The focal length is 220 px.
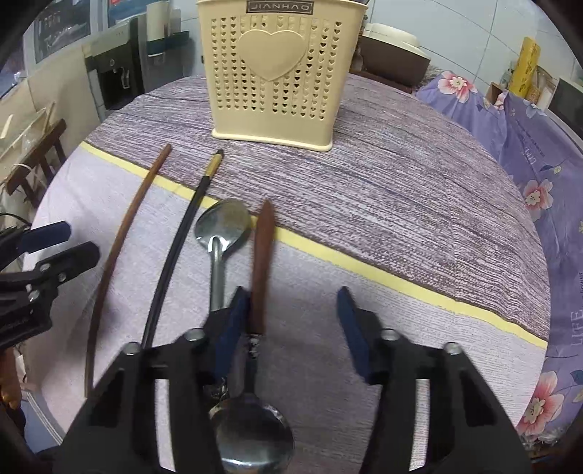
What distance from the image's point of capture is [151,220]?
152 mm

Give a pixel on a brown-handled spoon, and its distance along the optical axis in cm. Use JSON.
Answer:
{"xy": [260, 263], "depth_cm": 13.4}

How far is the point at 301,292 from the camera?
132 millimetres

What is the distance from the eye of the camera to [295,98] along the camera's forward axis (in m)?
0.179

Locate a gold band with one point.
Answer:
(214, 164)

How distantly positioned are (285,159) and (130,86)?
91.2 cm

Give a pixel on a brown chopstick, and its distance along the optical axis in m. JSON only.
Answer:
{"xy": [120, 233], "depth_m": 0.138}

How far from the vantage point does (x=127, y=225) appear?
14.5 centimetres

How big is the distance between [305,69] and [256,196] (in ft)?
0.385

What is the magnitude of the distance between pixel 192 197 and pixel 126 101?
38.13 inches

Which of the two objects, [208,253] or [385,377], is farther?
[208,253]

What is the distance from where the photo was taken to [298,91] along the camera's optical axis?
0.171m

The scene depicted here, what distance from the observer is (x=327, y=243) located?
15.4 centimetres

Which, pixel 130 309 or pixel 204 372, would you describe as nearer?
pixel 204 372

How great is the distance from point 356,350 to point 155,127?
12.91 inches

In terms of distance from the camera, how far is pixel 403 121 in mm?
301

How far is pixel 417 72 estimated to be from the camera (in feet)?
1.551

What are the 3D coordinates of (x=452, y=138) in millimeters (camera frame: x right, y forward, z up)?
(289, 301, 175)

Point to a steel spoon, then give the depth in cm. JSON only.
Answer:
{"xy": [222, 226], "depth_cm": 13.8}

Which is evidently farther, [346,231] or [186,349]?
[346,231]

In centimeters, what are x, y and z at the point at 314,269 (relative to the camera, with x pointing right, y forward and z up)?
(1.4, 14.1, -2.2)

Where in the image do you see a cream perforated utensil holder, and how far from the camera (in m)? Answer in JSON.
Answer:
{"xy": [273, 77], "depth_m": 0.158}
